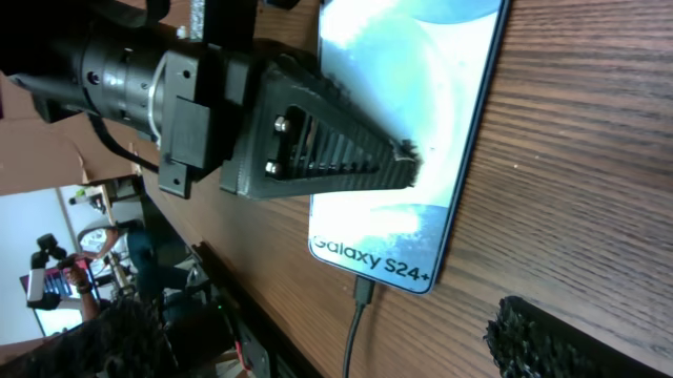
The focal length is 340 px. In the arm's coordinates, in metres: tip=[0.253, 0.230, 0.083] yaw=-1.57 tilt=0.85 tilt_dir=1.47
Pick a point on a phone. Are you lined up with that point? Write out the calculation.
Phone: pixel (410, 48)
Spot straight below the gripper: (492, 218)
Offset right in the picture ≈ -0.046 m
Offset up in the picture ≈ 0.071 m
Picture right, in the arm's axes = (cos(yaw), sin(yaw)) = (cos(-1.57), sin(-1.57)) = (0.001, -1.000)
Picture up, in the arm's axes = (-sin(yaw), cos(yaw)) = (1.000, 0.001)
Move = offset right × picture right + offset up × picture up = -0.046 × (0.001, -1.000) + 0.071 × (1.000, 0.001) = (0.071, 0.046) m
New position = tip + move = (0.253, 0.230) + (0.071, 0.046) = (0.324, 0.276) m
Length of the move = √(0.071² + 0.046²) = 0.085 m
Lined up (within 0.02 m)? 0.085 ≥ 0.02, so no
